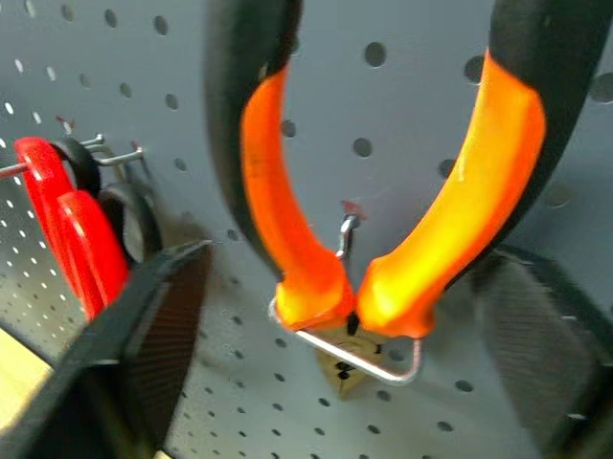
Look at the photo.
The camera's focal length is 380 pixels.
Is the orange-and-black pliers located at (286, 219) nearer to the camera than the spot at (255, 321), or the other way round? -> the orange-and-black pliers located at (286, 219)
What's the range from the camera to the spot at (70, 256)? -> 5.7 in
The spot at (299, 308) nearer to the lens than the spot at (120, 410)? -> nope
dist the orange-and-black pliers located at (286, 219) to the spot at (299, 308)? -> 1.0 in
